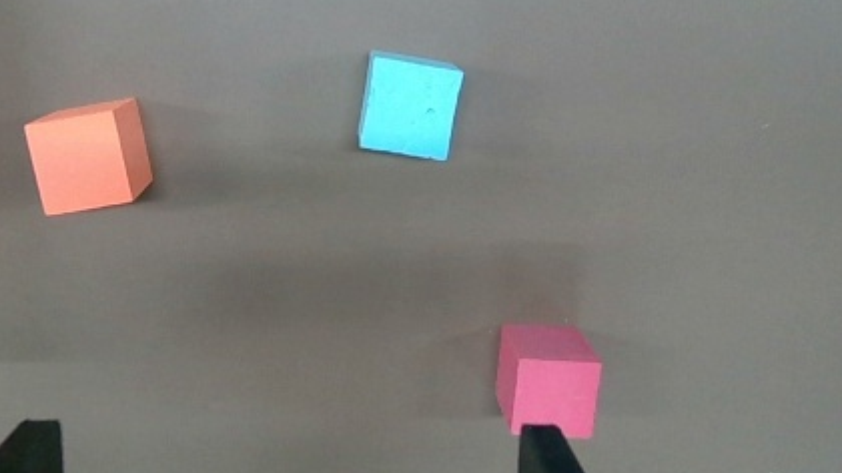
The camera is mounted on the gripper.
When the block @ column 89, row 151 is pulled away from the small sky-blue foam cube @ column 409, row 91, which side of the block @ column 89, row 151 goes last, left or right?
Right
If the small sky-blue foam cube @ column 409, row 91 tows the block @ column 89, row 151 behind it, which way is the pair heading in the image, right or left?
Right
